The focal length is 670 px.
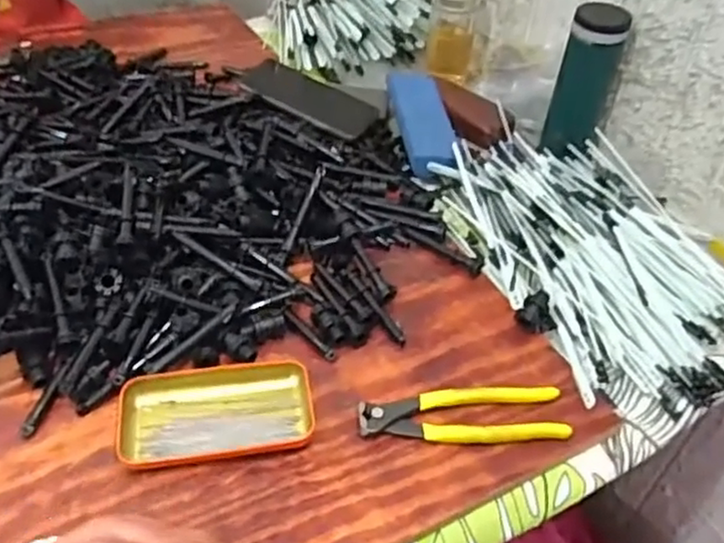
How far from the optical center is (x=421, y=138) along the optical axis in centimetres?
78.1

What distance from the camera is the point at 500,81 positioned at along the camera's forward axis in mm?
920

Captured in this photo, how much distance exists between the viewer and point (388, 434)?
1.721ft

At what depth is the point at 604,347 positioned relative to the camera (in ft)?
1.972

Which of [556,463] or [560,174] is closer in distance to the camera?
[556,463]

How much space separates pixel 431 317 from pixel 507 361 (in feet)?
0.274

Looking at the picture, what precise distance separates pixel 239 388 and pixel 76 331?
0.472 feet

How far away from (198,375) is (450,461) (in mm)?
212

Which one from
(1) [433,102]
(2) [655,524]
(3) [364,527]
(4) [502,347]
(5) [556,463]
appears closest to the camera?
(3) [364,527]

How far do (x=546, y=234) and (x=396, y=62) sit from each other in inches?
18.51

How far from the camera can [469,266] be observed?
2.193 feet

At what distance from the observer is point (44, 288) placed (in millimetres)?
568

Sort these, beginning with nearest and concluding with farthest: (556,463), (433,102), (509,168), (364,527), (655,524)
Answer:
(364,527), (556,463), (509,168), (433,102), (655,524)

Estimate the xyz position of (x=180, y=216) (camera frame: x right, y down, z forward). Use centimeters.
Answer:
(-17.3, -5.3, 63.6)

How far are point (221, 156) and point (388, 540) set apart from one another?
41.2 centimetres

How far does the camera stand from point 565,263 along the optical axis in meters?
0.640

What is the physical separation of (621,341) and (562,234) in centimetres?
11.7

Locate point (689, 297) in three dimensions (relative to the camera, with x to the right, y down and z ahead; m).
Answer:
(0.309, 0.025, 0.630)

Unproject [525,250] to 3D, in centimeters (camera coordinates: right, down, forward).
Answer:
(16.7, -2.1, 68.1)

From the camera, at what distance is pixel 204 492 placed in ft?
1.588

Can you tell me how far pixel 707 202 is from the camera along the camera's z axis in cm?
73.2

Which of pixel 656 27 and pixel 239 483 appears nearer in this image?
pixel 239 483

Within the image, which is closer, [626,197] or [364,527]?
[364,527]
